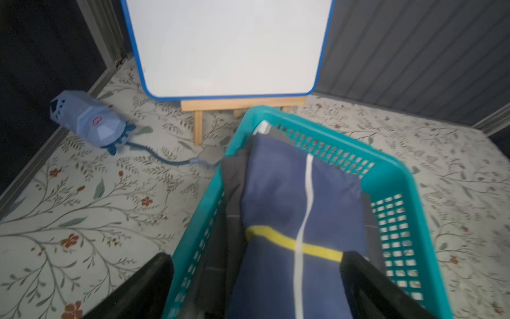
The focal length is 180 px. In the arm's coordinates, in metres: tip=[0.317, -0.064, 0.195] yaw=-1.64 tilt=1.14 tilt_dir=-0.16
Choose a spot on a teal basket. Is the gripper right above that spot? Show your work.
Teal basket: pixel (386, 178)
Where the gripper would land: (241, 274)
Error right in the picture ≈ 0.228 m
Error up in the picture ≈ 0.129 m
Picture right, in the arm's axes = (cos(yaw), sin(yaw)) = (cos(-1.64), sin(-1.64)) = (-0.069, -0.998)
Picture up, in the arm's axes = (-sin(yaw), cos(yaw)) = (0.998, -0.069)
Move = error right × picture right + error up × picture up = 0.228 × (-0.069, -0.998) + 0.129 × (0.998, -0.069) = (0.113, -0.236) m
New position = tip + move = (0.317, -0.064) + (0.113, -0.236) = (0.430, -0.300) m
Distance to move = √(0.113² + (-0.236)²) = 0.262 m
Lined up (within 0.02 m)? 0.262 ≥ 0.02, so no
